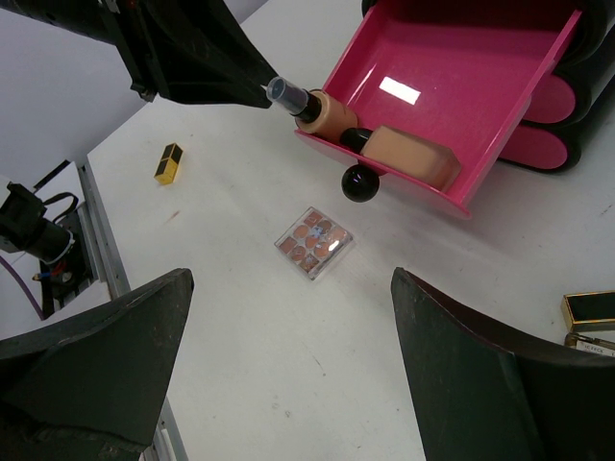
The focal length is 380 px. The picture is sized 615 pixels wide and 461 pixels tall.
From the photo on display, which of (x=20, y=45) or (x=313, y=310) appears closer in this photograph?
(x=313, y=310)

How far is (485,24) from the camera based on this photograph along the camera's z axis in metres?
0.30

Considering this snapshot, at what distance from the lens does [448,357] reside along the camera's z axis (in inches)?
3.69

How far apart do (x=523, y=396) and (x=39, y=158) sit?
101.4 cm

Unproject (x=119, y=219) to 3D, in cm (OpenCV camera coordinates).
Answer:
(-32.3, -2.9, 64.2)

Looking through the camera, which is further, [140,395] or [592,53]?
[592,53]

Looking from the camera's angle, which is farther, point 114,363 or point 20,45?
point 20,45

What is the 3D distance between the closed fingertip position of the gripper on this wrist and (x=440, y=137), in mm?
205

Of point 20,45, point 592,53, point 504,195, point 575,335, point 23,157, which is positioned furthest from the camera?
point 23,157

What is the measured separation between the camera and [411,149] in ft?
0.90

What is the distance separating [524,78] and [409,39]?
114 millimetres

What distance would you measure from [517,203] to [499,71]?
131 mm

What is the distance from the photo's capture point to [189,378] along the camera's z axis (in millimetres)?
408

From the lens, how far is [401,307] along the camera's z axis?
13.9cm

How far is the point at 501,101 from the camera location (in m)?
0.27

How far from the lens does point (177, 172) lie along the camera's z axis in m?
0.64

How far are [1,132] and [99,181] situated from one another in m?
0.24

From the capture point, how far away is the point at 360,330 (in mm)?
356

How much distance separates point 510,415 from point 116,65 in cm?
95.4

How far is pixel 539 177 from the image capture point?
0.36 meters

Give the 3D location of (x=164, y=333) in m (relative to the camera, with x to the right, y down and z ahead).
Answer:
(-0.047, 0.032, 0.122)

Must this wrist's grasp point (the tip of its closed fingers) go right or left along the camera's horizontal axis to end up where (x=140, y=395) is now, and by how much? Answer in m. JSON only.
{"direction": "left", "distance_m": 0.041}

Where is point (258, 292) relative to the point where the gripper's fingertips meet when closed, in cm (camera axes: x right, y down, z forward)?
(-4.9, 4.8, 28.1)

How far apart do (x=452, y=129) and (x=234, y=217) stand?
1.033 ft

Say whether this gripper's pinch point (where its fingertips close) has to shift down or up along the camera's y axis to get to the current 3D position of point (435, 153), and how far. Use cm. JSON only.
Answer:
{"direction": "up", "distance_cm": 7.5}

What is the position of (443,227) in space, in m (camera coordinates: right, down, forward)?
(0.136, -0.009, 0.376)

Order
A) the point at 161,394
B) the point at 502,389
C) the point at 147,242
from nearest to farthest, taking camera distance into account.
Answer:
the point at 502,389
the point at 161,394
the point at 147,242
